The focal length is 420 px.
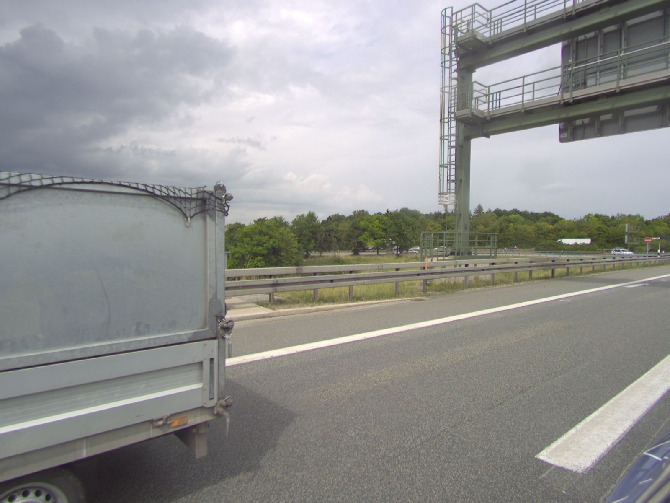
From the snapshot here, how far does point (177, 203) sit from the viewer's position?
222 cm

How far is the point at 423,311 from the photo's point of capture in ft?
31.5

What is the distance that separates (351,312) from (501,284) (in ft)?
30.0

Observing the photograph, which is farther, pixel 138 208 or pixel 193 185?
pixel 193 185

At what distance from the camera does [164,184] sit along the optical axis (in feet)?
6.98

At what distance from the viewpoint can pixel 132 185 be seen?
2025mm

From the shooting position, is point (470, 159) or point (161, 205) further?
point (470, 159)

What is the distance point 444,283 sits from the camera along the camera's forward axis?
16427 millimetres

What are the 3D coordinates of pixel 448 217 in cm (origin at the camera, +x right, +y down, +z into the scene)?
(485, -139, 1793)

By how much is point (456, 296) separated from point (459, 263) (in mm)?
3231

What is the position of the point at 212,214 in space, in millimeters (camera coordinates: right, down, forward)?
(-707, -202, 2372)

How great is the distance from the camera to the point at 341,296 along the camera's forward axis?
446 inches

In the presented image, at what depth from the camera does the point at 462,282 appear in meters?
16.5

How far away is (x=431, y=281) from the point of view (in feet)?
54.4

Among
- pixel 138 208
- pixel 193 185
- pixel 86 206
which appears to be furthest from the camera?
pixel 193 185

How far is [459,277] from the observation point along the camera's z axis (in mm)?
16939

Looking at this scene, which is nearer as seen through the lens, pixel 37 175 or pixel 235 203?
pixel 37 175

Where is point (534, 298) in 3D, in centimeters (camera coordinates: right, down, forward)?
(564, 126, 1193)

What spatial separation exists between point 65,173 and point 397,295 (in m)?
11.5

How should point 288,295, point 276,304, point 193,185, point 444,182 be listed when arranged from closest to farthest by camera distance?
1. point 193,185
2. point 276,304
3. point 288,295
4. point 444,182

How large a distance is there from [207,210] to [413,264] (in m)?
11.4

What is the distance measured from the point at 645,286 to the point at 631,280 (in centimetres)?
277

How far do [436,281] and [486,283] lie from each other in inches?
75.3
